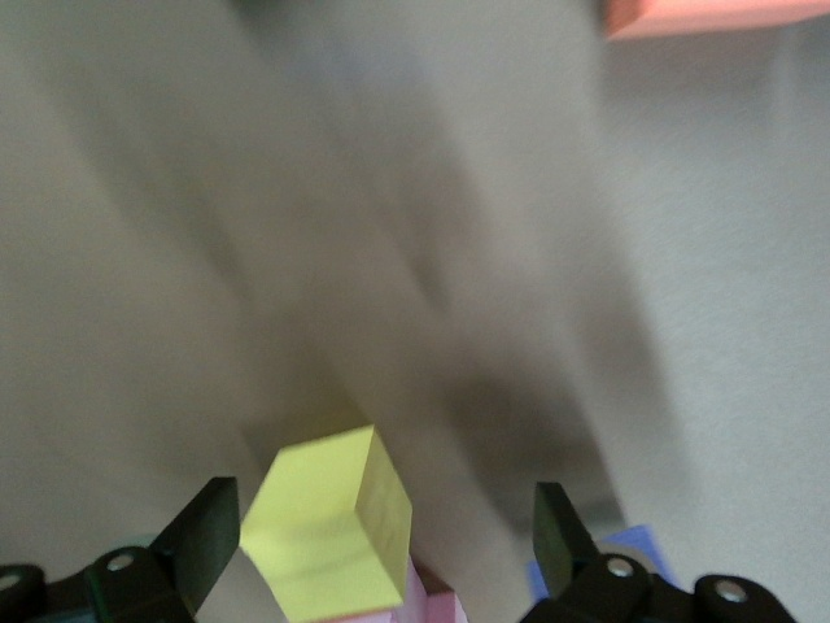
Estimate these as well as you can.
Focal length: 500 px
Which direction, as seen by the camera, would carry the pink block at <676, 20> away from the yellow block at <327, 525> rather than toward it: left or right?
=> Right
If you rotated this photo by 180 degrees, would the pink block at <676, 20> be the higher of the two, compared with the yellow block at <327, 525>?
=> No
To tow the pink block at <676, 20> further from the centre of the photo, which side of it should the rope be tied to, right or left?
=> Right
